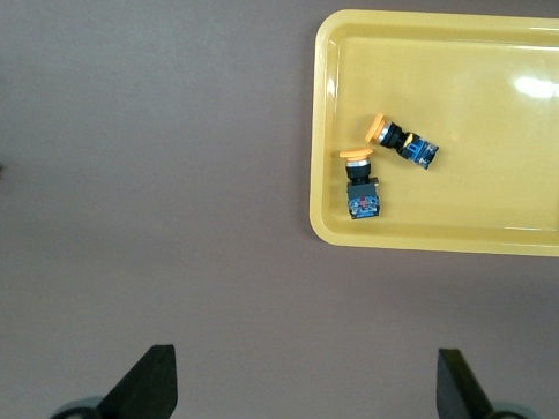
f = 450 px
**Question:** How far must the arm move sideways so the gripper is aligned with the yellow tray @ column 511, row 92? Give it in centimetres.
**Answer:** 21.3 to the right

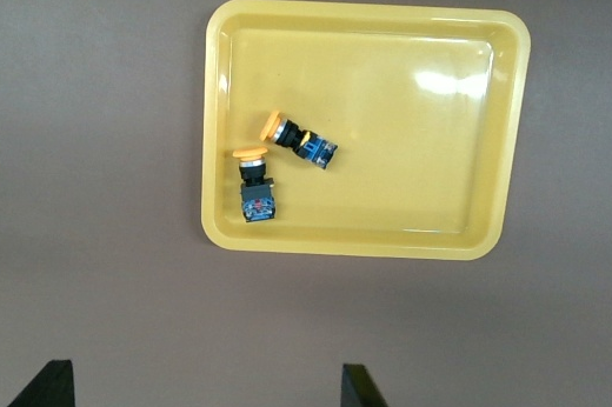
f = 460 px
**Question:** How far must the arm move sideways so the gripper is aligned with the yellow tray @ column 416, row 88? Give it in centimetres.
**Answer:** 20.6 to the right

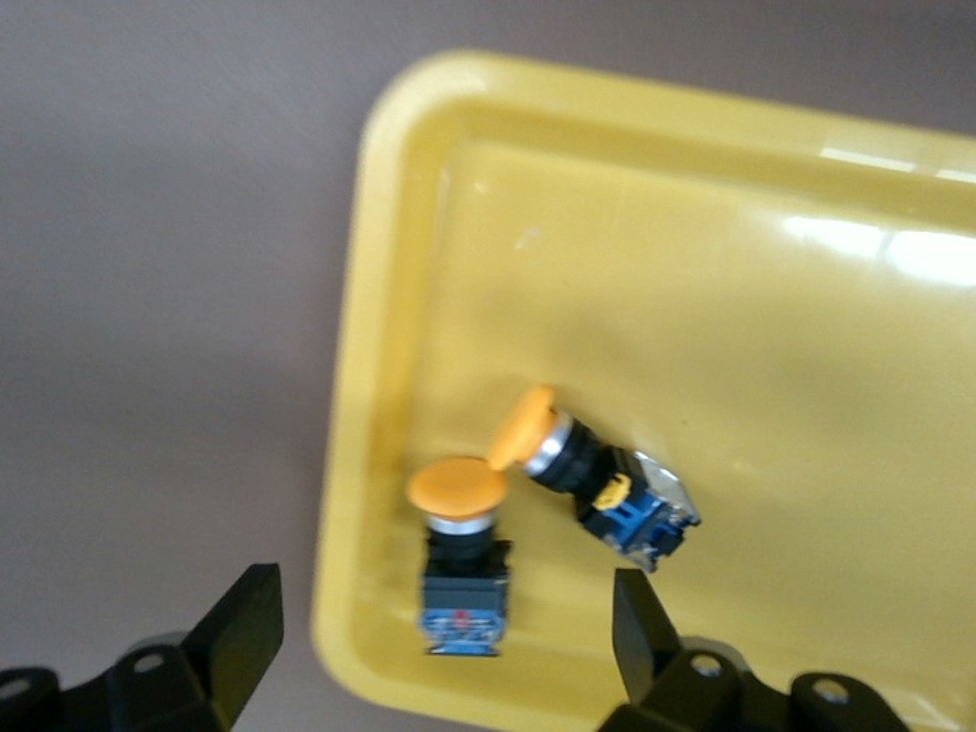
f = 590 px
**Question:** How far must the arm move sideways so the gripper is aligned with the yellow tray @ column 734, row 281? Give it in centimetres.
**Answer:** 10.5 to the right

